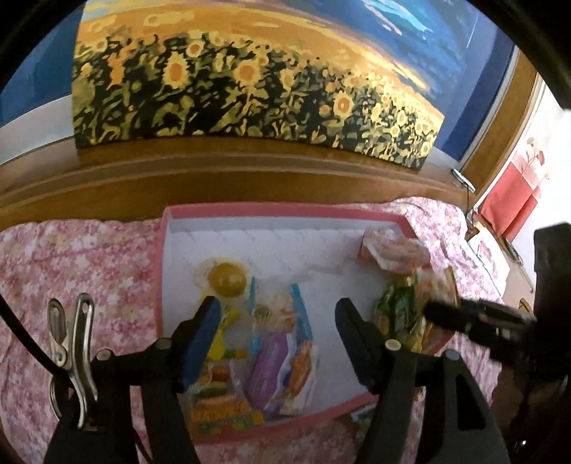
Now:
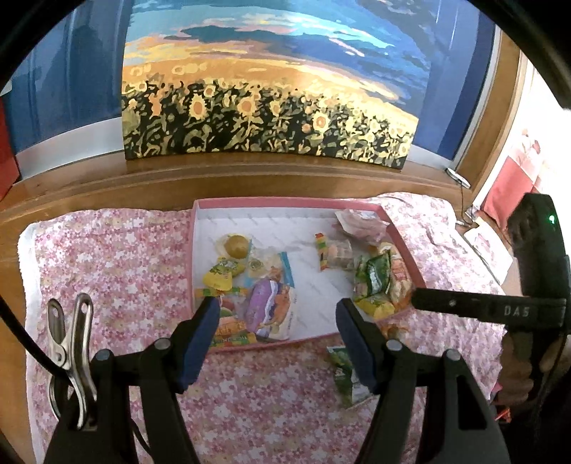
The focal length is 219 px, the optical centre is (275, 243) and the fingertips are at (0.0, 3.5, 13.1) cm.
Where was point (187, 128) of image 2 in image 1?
[159, 101]
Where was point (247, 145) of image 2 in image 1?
[244, 127]
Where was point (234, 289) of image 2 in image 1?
[228, 354]
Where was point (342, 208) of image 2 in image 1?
[362, 218]
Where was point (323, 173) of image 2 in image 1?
[338, 171]
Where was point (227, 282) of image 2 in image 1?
[217, 347]
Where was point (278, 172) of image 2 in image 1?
[283, 168]
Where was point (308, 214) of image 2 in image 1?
[320, 227]
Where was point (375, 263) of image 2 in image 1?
[405, 295]
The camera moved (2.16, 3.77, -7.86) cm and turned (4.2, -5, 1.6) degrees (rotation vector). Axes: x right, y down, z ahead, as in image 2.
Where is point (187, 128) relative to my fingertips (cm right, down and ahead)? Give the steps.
Match in image 1: (159, 101)
Lens distortion: too large to triangulate
Depth by eye ≈ 23.5 cm
Right of the camera ≈ -11.2 cm
Down from the camera ≈ -14.7 cm
From the fingertips = (right, down, depth) − fingertips = (-11.2, -14.7, 23.5) − (0.0, 3.5, 13.1) = (-11.2, -18.2, 10.4) cm
Between the fingers? no
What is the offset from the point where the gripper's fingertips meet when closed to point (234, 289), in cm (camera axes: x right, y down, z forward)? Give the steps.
Match in image 1: (228, 354)
Lens distortion: too large to triangulate
Depth by eye ≈ 20.2 cm
Right of the camera ≈ -4.0 cm
Down from the camera ≈ 4.3 cm
From the fingertips = (right, down, depth) − fingertips = (-4.0, 4.3, 20.2) − (0.0, 3.5, 13.1) = (-4.0, 0.8, 7.1) cm
Between the fingers? no
